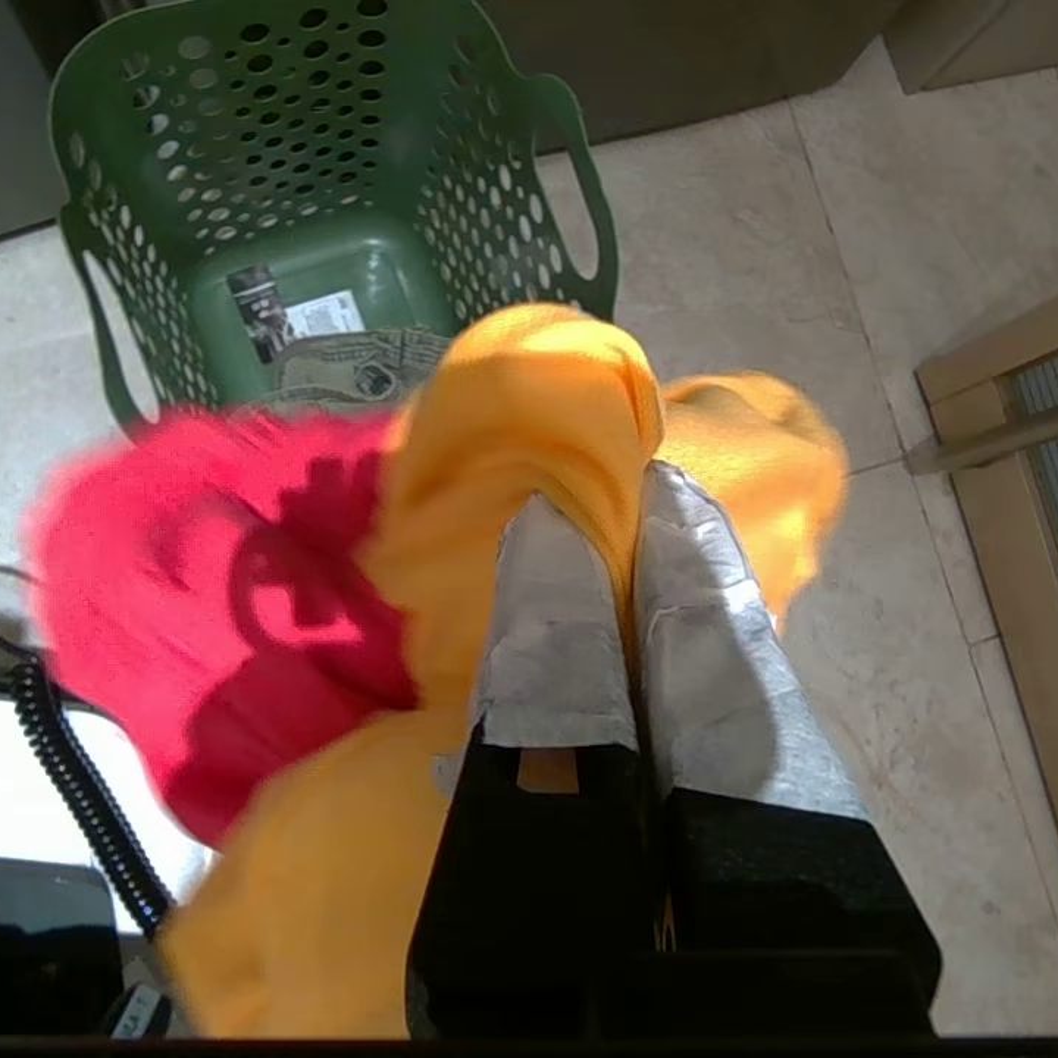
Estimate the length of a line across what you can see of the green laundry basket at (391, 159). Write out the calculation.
Physical size ≈ 29.6 cm
Edges: (64, 236), (579, 115)
Size in the image = √((579 - 64)² + (236 - 115)²) = 529 px
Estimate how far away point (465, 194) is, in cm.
74.0
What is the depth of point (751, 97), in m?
0.94
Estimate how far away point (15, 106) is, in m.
0.67
